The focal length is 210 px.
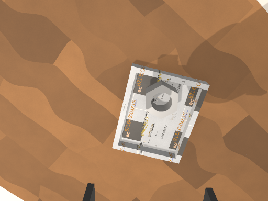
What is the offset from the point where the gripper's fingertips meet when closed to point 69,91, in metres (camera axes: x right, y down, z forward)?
(-0.081, -0.071, 0.102)

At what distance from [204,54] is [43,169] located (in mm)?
242

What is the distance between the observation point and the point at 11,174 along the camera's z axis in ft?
0.942

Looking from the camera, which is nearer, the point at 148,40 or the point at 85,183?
the point at 148,40

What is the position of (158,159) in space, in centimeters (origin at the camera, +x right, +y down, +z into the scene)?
(3.1, 7.4, 26.6)

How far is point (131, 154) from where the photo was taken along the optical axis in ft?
0.871

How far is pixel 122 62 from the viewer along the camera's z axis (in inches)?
8.77

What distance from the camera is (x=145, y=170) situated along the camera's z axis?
0.896ft

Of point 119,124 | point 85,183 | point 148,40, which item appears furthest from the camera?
point 85,183

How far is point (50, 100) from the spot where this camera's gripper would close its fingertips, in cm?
16.2

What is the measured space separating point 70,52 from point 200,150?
18.6 centimetres

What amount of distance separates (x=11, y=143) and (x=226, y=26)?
27.8 cm

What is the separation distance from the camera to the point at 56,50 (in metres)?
0.222

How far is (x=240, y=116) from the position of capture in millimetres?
238

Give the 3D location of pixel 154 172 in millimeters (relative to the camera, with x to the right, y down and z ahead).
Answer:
(26, 92, 274)

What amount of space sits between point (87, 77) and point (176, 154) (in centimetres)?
13.3

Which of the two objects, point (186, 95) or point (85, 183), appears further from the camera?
point (85, 183)

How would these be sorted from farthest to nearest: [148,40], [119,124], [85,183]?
[85,183] > [119,124] > [148,40]

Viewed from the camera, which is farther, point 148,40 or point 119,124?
point 119,124

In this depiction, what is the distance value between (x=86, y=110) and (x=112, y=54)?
2.84 inches

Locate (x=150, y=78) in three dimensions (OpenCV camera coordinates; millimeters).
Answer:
(17, -23, 225)

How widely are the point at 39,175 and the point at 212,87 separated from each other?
0.244 m

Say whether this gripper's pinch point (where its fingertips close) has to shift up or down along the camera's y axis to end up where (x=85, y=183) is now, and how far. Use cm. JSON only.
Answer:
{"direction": "down", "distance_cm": 5.0}

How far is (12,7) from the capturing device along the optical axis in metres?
0.208

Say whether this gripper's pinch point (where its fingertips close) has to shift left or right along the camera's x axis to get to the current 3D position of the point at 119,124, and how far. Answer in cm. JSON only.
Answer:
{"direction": "left", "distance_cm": 2.5}

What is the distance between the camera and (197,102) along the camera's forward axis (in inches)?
8.72

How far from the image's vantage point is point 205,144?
0.834ft
